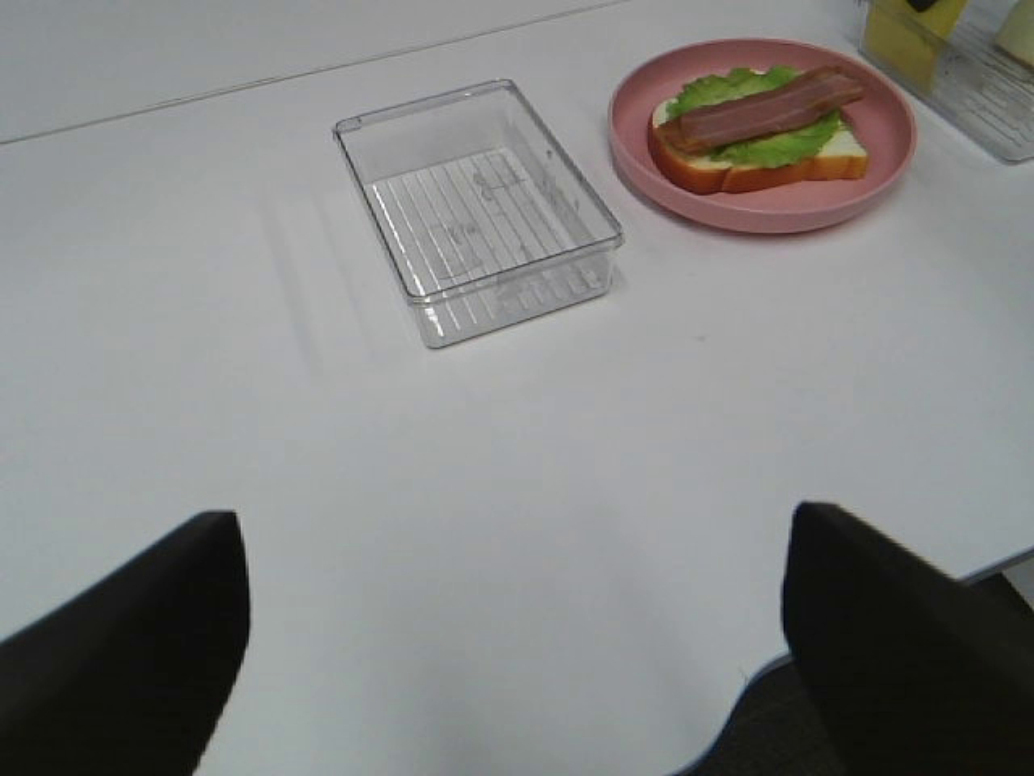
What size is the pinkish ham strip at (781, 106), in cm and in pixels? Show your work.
True size ~ 14.6 cm
Edge pixels: (670, 144), (857, 81)
Apparent size = sqrt((857 - 670)**2 + (144 - 81)**2) = 197 px
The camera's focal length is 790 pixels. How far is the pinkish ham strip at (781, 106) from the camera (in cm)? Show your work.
Depth = focal length * true size / apparent size = 790 * 14.6 / 197 = 58.5 cm
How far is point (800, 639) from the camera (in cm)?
11.6
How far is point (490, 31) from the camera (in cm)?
71.8
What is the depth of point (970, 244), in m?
0.514
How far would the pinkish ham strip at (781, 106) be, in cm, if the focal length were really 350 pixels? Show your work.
Depth = focal length * true size / apparent size = 350 * 14.6 / 197 = 25.9 cm
